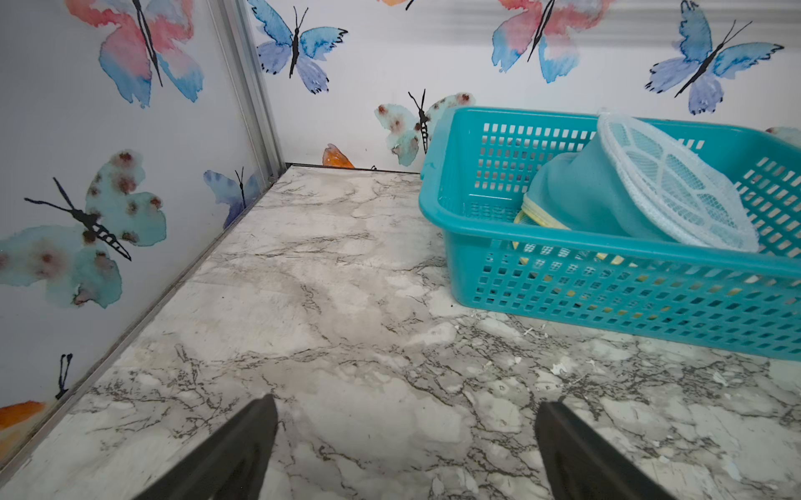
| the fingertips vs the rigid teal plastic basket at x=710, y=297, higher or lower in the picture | lower |
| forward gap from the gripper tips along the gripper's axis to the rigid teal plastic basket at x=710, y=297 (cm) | 8.5 |
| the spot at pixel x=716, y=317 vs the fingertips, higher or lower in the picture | higher |
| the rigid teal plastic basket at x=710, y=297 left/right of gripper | right |
